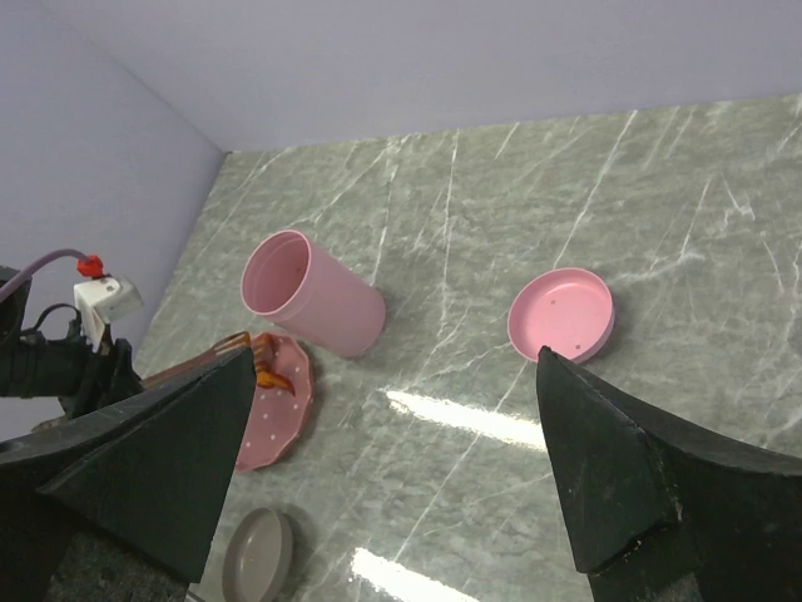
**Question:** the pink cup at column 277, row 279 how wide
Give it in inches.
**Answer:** The pink cup at column 277, row 279: about 3.8 in.

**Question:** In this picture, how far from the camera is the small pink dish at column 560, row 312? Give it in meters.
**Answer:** Looks like 0.533 m.

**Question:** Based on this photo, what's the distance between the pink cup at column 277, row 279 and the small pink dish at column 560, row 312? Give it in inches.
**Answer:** 13.3 in

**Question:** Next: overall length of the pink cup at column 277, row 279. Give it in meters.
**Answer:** It measures roughly 0.184 m.

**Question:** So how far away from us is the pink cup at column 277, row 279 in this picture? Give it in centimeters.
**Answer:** It's about 60.8 cm away.

